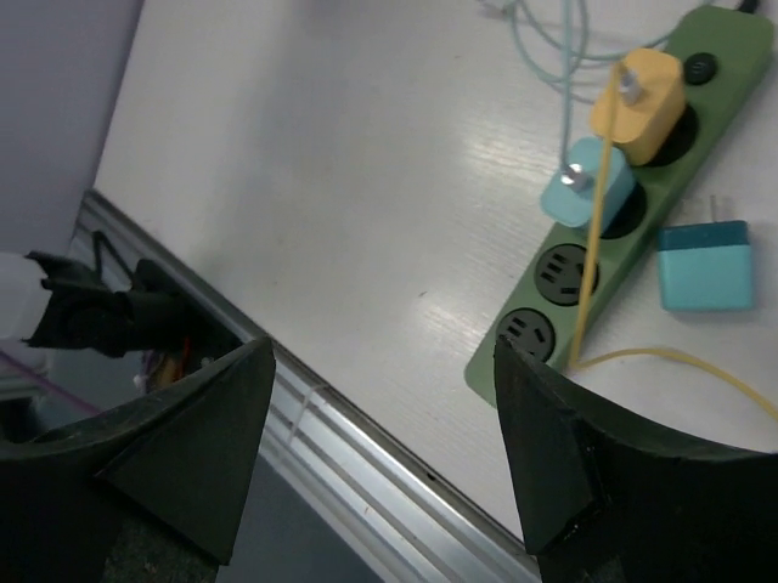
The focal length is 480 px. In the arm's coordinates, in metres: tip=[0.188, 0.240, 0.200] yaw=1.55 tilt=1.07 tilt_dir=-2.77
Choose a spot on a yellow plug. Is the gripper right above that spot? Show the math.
Yellow plug: at (649, 109)
Where the gripper would land: (550, 336)
Error right in the image ~ 0.063 m
Error up in the image ~ 0.105 m
Image right, in the arm's axes = (cos(yaw), sin(yaw)) = (cos(1.55), sin(1.55)) = (0.021, 1.000)
Image up, in the arm's axes = (-sin(yaw), cos(yaw)) = (-1.000, 0.021)
Move = error right * image right + error up * image up = 0.063 * (0.021, 1.000) + 0.105 * (-1.000, 0.021) = (-0.104, 0.065) m
Goal = tip + move = (0.188, 0.240) + (-0.104, 0.065) = (0.084, 0.305) m
Length of the move = sqrt((-0.104)**2 + 0.065**2) = 0.123 m
Lined up (within 0.02 m)? 0.123 >= 0.02, so no
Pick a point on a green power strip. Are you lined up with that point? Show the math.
Green power strip: at (736, 37)
Where the gripper would land: (550, 336)
Error right in the image ~ 0.097 m
Error up in the image ~ 0.150 m
Image right, in the arm's axes = (cos(yaw), sin(yaw)) = (cos(1.55), sin(1.55)) = (0.021, 1.000)
Image up, in the arm's axes = (-sin(yaw), cos(yaw)) = (-1.000, 0.021)
Move = error right * image right + error up * image up = 0.097 * (0.021, 1.000) + 0.150 * (-1.000, 0.021) = (-0.148, 0.100) m
Goal = tip + move = (0.188, 0.240) + (-0.148, 0.100) = (0.040, 0.340) m
Length of the move = sqrt((-0.148)**2 + 0.100**2) = 0.179 m
Lined up (within 0.02 m)? 0.179 >= 0.02, so no
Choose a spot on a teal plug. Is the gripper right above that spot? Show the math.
Teal plug: at (706, 261)
Where the gripper would land: (550, 336)
Error right in the image ~ 0.079 m
Error up in the image ~ 0.040 m
Image right, in the arm's axes = (cos(yaw), sin(yaw)) = (cos(1.55), sin(1.55)) = (0.021, 1.000)
Image up, in the arm's axes = (-sin(yaw), cos(yaw)) = (-1.000, 0.021)
Move = error right * image right + error up * image up = 0.079 * (0.021, 1.000) + 0.040 * (-1.000, 0.021) = (-0.038, 0.080) m
Goal = tip + move = (0.188, 0.240) + (-0.038, 0.080) = (0.150, 0.320) m
Length of the move = sqrt((-0.038)**2 + 0.080**2) = 0.089 m
Lined up (within 0.02 m)? 0.089 >= 0.02, so no
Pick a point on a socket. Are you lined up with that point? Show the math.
Socket: at (561, 266)
Where the gripper would land: (550, 336)
Error right in the image ~ 0.007 m
Error up in the image ~ 0.041 m
Image right, in the arm's axes = (cos(yaw), sin(yaw)) = (cos(1.55), sin(1.55)) = (0.021, 1.000)
Image up, in the arm's axes = (-sin(yaw), cos(yaw)) = (-1.000, 0.021)
Move = error right * image right + error up * image up = 0.007 * (0.021, 1.000) + 0.041 * (-1.000, 0.021) = (-0.041, 0.008) m
Goal = tip + move = (0.188, 0.240) + (-0.041, 0.008) = (0.147, 0.248) m
Length of the move = sqrt((-0.041)**2 + 0.008**2) = 0.042 m
Lined up (within 0.02 m)? 0.042 >= 0.02, so no
